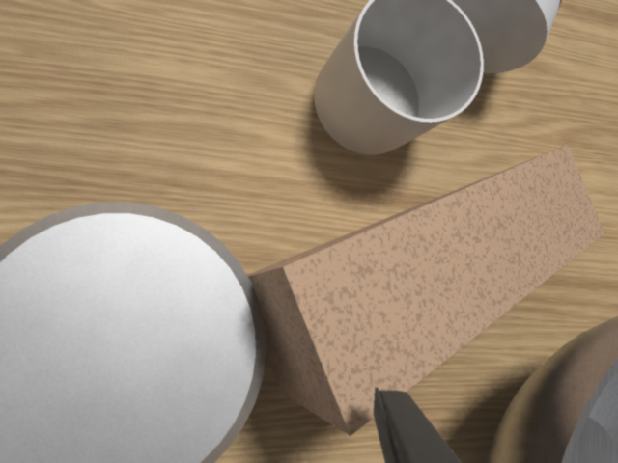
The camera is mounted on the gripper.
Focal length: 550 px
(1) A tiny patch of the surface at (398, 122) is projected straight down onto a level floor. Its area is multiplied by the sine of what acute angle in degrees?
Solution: 0°.
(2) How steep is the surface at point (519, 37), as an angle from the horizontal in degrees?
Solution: 90°.
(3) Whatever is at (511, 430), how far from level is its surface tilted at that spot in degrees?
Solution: 70°.
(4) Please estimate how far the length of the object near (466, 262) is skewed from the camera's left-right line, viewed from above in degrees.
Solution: 23°.
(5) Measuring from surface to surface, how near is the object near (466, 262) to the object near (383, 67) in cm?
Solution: 2.3cm.
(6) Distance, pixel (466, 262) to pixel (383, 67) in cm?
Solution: 9.0cm.
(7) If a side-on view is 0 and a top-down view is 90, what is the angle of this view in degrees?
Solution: 71°.
